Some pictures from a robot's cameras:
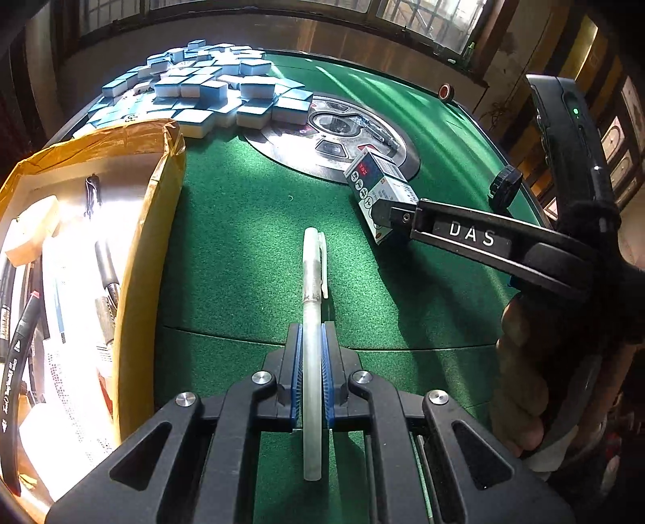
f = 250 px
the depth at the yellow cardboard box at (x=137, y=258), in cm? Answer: 9.3
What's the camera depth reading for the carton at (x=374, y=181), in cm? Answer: 17.6
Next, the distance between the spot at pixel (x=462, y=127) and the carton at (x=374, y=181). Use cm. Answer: 46.4
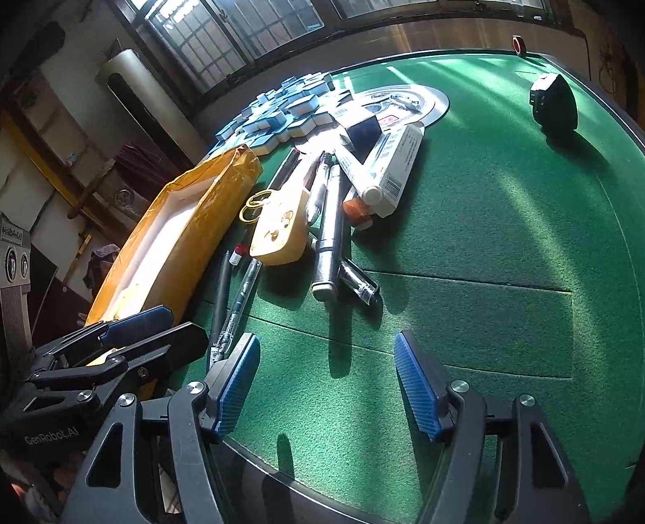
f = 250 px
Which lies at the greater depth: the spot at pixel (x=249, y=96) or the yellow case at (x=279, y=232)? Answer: spot at pixel (x=249, y=96)
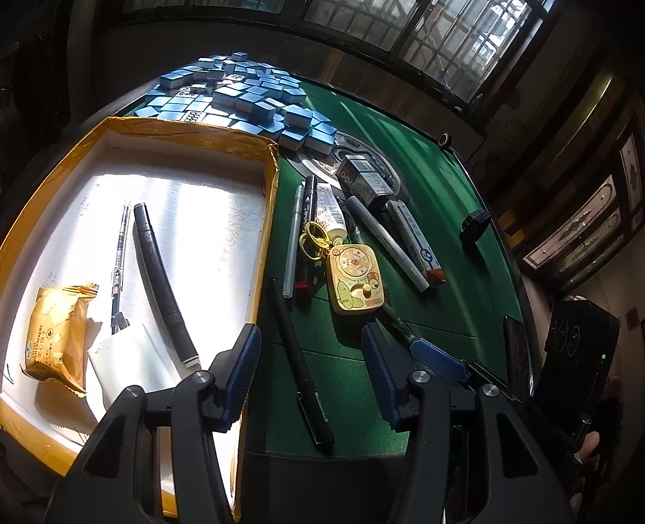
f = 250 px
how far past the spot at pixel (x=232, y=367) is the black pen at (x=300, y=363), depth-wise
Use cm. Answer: 8.9
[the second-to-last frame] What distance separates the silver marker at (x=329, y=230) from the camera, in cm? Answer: 16.1
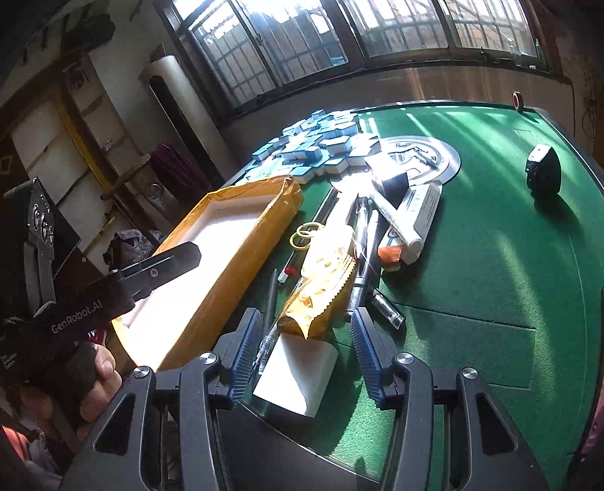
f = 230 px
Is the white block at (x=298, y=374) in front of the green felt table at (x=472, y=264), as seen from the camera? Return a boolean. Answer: True
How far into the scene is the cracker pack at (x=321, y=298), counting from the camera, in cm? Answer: 18.5
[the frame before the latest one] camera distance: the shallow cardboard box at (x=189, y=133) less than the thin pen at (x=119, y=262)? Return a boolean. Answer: False
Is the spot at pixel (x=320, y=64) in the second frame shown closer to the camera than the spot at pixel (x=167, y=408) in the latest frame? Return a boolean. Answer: False
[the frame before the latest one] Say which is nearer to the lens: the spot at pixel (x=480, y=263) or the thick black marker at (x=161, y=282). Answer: thick black marker at (x=161, y=282)
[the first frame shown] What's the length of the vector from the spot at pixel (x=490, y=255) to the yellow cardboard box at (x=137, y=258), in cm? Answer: 14.4
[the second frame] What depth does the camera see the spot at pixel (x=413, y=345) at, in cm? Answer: 9.9
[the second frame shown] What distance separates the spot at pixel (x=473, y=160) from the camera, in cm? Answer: 17.4
